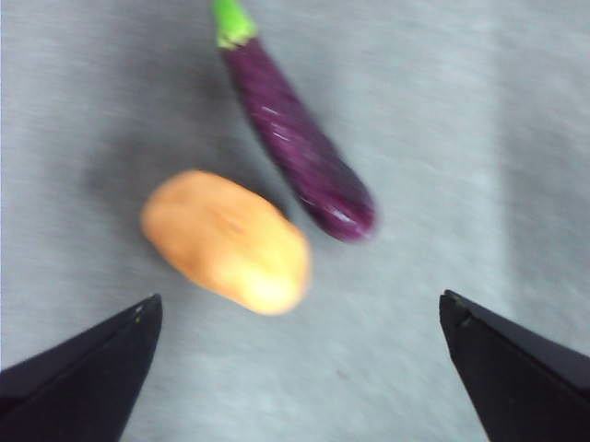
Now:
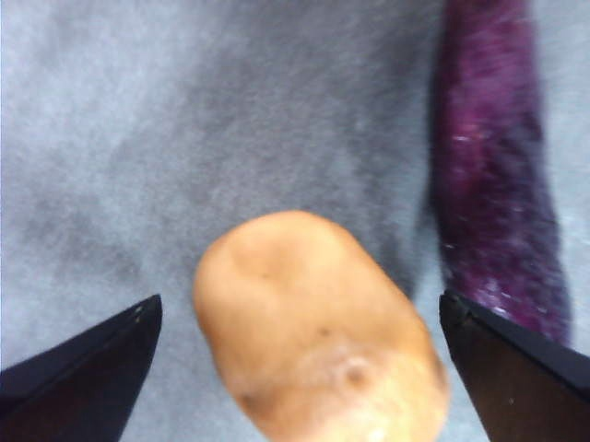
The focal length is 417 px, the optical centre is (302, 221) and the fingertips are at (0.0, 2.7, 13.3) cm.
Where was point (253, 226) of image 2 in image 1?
[166, 183]
